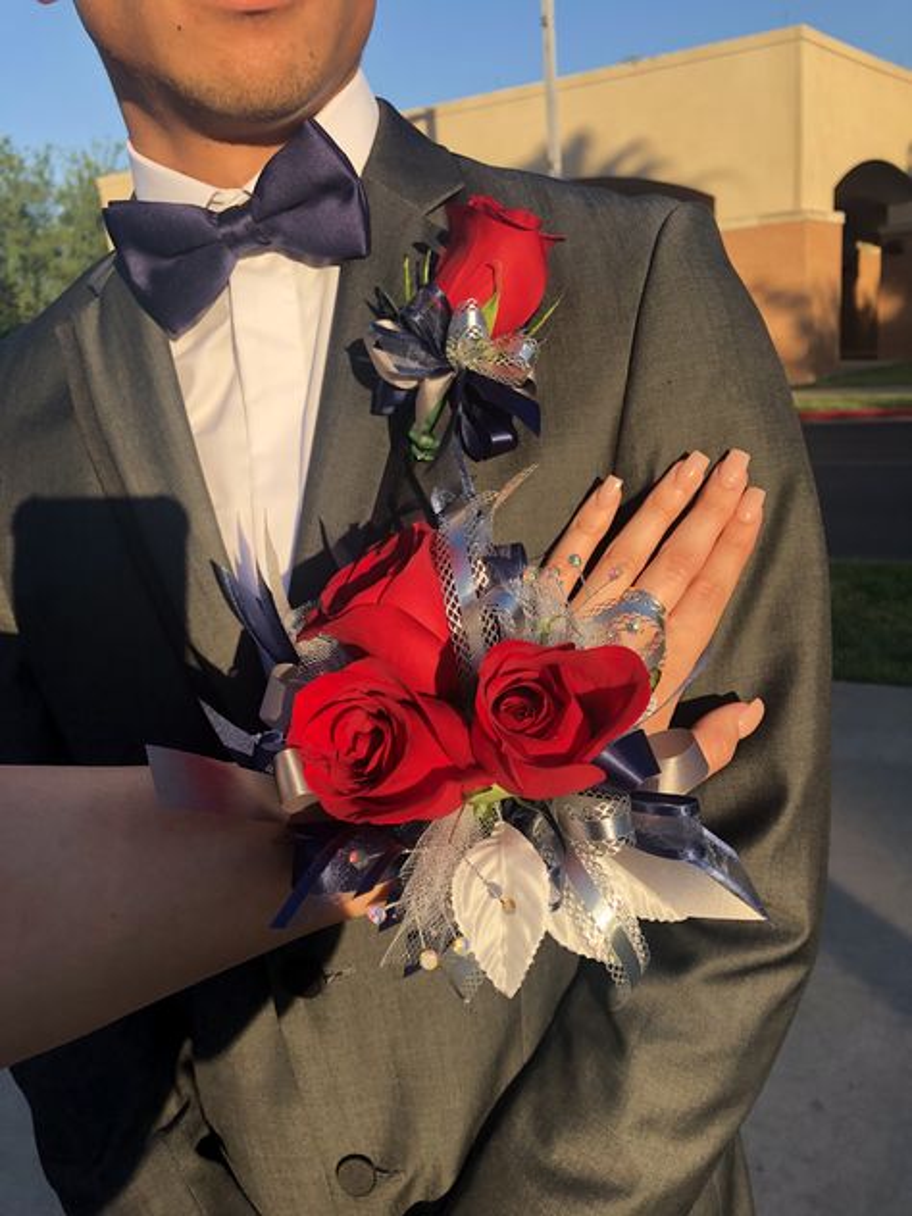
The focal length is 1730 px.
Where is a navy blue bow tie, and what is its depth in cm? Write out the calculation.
Pixel: (218, 239)
Edges: (124, 276), (360, 183)
Size in pixels = sqrt((360 - 124)^2 + (276 - 183)^2) = 254 px
Real size: about 11.0 cm
Depth = focal length * real size / size in pixels = 1730 * 11.0 / 254 = 74.9 cm
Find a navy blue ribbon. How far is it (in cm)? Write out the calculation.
Pixel: (466, 389)
Edges: (387, 318), (516, 445)
Size in pixels = sqrt((516 - 387)^2 + (445 - 318)^2) = 181 px
Real size: about 7.0 cm
Depth = focal length * real size / size in pixels = 1730 * 7.0 / 181 = 66.9 cm
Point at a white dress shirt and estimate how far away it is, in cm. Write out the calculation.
Pixel: (258, 360)
Edges: (243, 580), (358, 72)
Size in pixels = sqrt((358 - 243)^2 + (580 - 72)^2) = 521 px
Real size: about 23.0 cm
Depth = focal length * real size / size in pixels = 1730 * 23.0 / 521 = 76.4 cm
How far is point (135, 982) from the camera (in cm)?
58.7
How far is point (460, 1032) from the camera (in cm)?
71.0
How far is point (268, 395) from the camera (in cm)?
75.5
